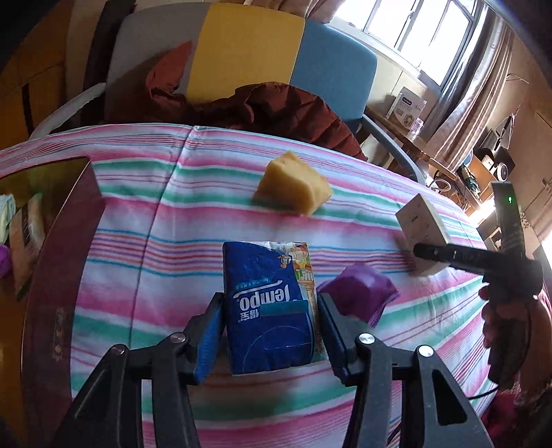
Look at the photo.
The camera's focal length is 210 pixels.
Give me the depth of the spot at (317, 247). 19.8 centimeters.
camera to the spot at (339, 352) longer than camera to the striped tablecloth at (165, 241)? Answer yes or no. No.
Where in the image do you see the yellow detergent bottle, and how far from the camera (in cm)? I don't see the yellow detergent bottle anywhere in the frame.
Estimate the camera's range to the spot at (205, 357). 7.1 centimeters.
